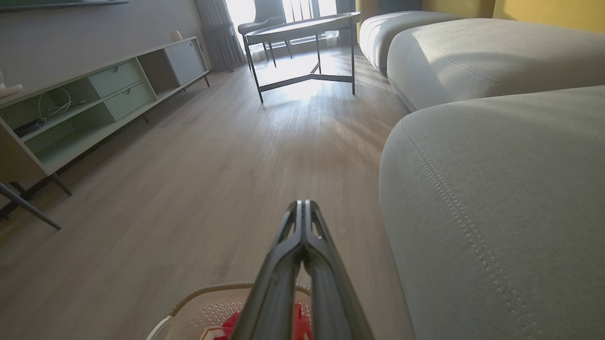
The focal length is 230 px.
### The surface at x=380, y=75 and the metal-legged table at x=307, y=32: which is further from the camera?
The surface at x=380, y=75

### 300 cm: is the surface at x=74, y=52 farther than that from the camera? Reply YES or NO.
NO

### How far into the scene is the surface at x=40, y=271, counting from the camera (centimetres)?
77.6 cm

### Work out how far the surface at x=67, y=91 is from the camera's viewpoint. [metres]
1.367 m

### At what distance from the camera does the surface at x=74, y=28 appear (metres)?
1.684 m

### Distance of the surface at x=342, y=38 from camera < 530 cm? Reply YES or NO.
YES

